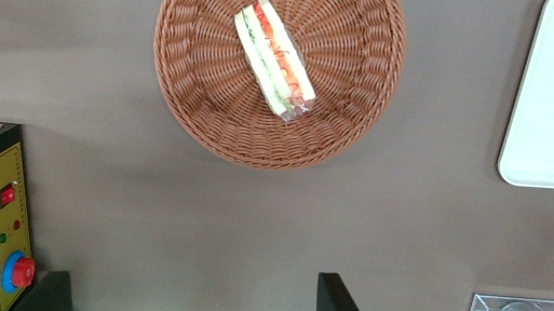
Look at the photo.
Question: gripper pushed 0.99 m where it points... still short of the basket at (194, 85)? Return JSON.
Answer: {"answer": false}

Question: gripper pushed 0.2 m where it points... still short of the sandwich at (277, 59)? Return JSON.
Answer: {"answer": true}

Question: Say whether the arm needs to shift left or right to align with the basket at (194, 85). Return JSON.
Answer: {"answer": "left"}

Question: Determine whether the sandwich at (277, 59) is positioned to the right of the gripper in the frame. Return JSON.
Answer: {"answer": true}

